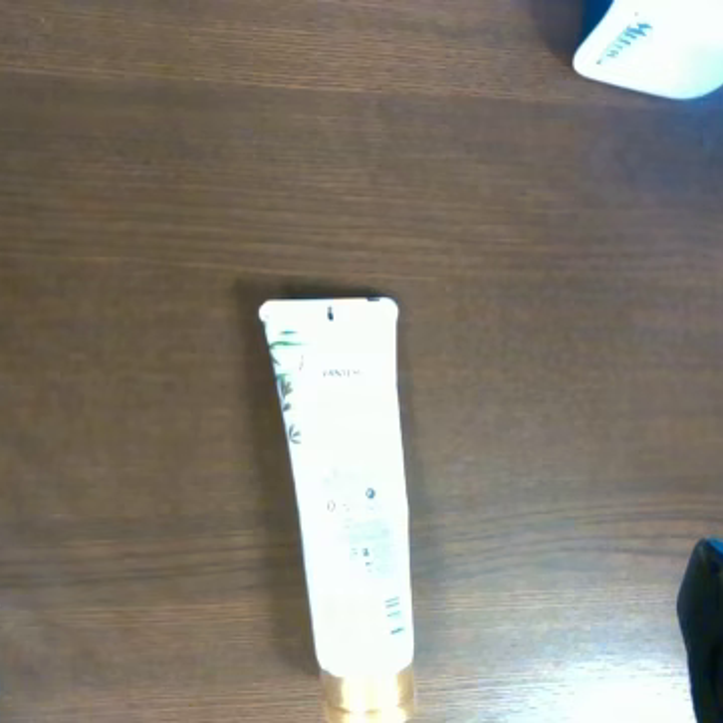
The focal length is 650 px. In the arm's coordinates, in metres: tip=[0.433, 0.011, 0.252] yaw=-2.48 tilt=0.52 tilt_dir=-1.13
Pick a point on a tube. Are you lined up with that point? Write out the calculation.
Tube: pixel (332, 334)
Going straight down, the gripper lands at: (257, 449)
Offset right in the image ≈ 0.038 m
Offset up in the image ≈ 0.062 m
Image right, in the arm's axes = (cos(yaw), sin(yaw)) = (cos(-2.48), sin(-2.48)) = (-0.789, -0.614)
Image up, in the arm's axes = (-sin(yaw), cos(yaw)) = (0.614, -0.789)
Move = offset right × image right + offset up × image up = 0.038 × (-0.789, -0.614) + 0.062 × (0.614, -0.789) = (0.008, -0.072) m
Goal = tip + move = (0.433, 0.011) + (0.008, -0.072) = (0.441, -0.061) m
Distance to move = √(0.008² + (-0.072)²) = 0.072 m
Lined up (within 0.02 m)? 0.072 ≥ 0.02, so no
